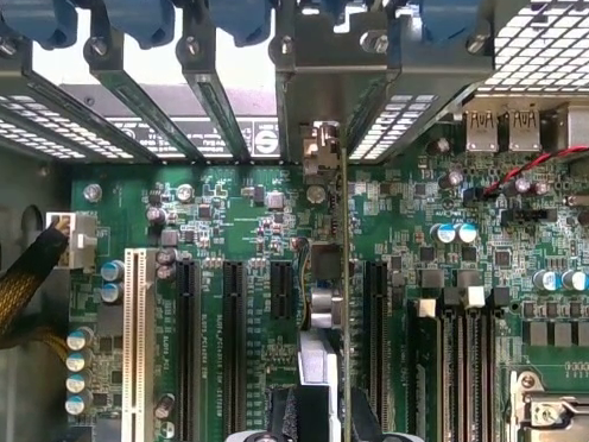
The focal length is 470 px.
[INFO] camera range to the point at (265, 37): 9.7 cm
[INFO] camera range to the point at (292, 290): 20.6 cm
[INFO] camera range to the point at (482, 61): 10.2 cm
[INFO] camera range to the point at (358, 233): 21.0 cm
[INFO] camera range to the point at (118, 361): 20.4 cm
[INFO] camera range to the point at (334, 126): 14.6 cm
